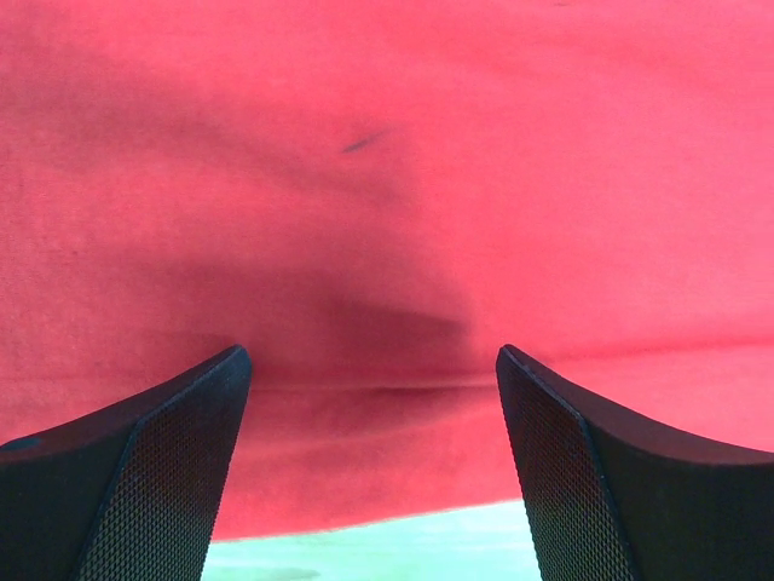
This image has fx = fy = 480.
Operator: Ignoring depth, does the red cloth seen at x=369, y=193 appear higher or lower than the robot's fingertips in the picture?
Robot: Higher.
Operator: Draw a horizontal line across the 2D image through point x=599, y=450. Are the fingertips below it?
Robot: No.
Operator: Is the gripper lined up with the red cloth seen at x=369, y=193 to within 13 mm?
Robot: No.
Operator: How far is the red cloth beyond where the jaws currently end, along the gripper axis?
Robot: ~39 mm.
